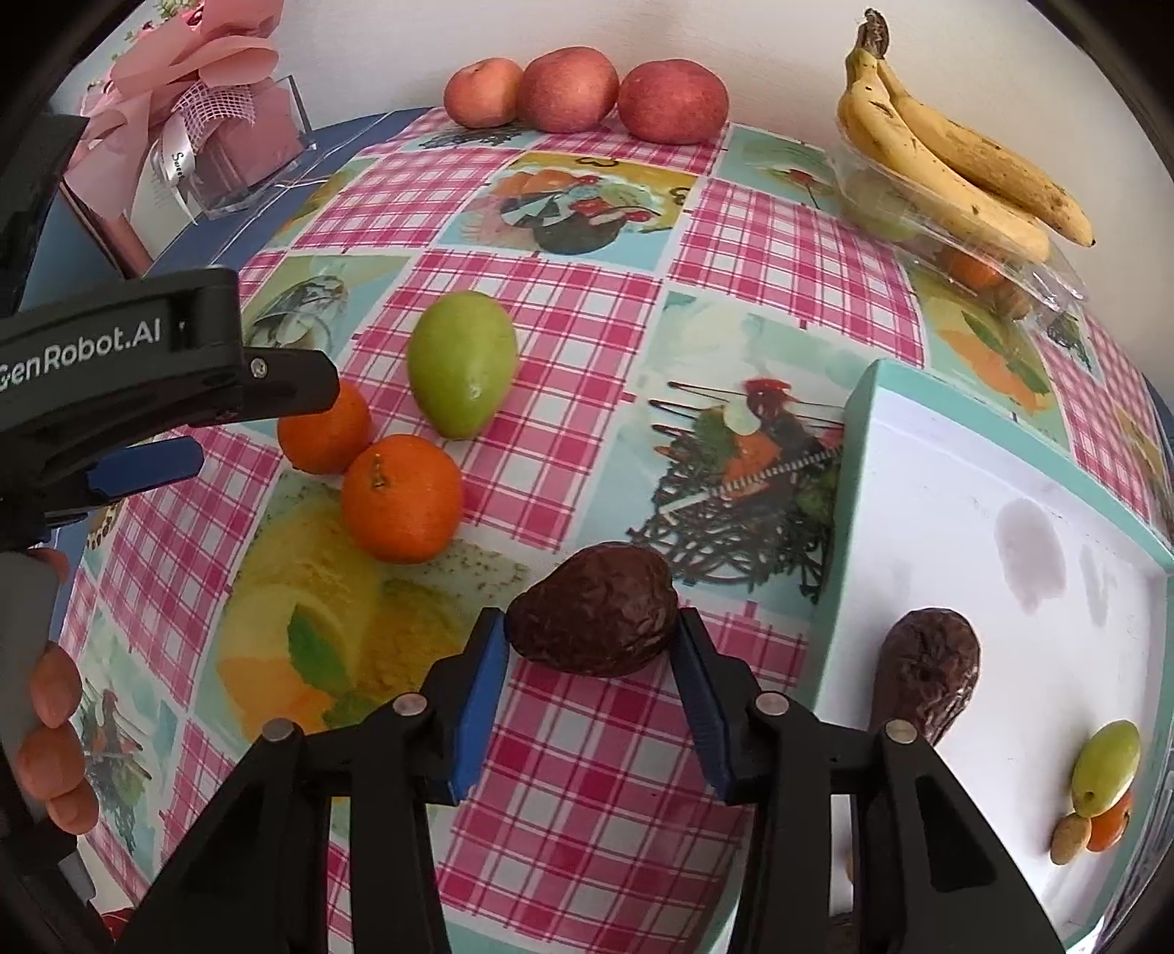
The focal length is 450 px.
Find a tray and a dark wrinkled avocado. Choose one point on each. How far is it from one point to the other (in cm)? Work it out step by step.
Tray: at (943, 481), depth ≈ 13.4 cm
Dark wrinkled avocado: at (601, 614), depth ≈ 10.2 cm
Offset across the image ≈ 13.9 cm
Depth offset = 13.4 - 10.2 = 3.2 cm
Distance = √(offset across the image² + depth offset²) = √(13.9² + 3.2²) = 14.3 cm
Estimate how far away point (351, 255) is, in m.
0.20
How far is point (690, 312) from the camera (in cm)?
16.7
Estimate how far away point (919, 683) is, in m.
0.09
